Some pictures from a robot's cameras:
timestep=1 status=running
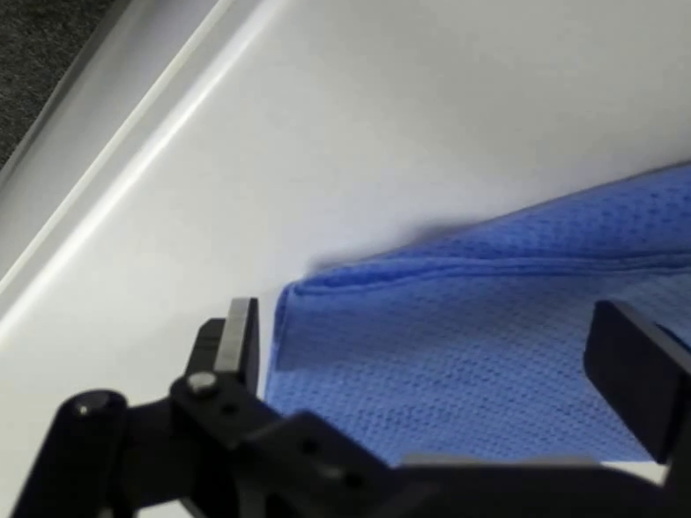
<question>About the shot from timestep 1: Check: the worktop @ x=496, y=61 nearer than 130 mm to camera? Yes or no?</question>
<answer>no</answer>
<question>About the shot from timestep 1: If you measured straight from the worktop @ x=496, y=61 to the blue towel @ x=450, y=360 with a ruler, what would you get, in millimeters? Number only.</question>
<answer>89</answer>
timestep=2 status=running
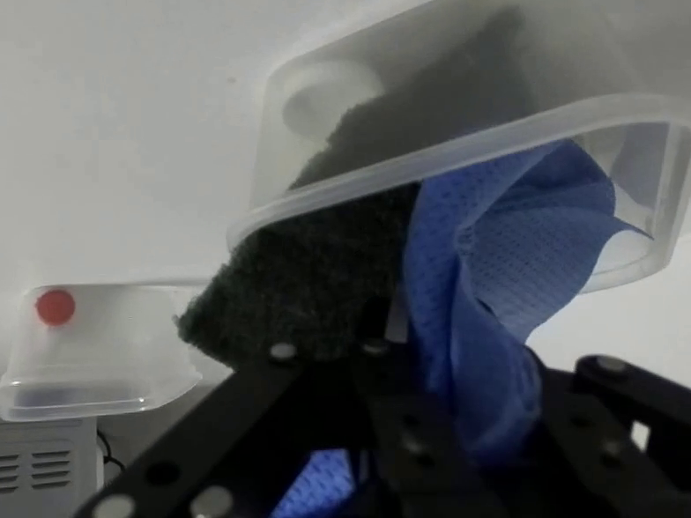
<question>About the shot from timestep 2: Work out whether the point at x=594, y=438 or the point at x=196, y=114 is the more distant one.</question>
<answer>point at x=196, y=114</answer>
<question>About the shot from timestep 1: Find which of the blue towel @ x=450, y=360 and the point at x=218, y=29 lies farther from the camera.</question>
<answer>blue towel @ x=450, y=360</answer>
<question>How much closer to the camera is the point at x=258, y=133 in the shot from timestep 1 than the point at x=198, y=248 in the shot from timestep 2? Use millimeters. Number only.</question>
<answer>171</answer>
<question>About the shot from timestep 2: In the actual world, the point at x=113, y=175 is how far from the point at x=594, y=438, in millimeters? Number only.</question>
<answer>202</answer>
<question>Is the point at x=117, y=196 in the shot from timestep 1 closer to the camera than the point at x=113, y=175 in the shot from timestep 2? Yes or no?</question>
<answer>yes</answer>
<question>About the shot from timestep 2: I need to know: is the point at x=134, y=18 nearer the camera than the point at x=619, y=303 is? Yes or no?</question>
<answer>yes</answer>
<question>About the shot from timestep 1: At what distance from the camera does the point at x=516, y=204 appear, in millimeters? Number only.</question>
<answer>188</answer>
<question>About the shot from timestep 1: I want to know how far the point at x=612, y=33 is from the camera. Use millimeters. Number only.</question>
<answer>160</answer>
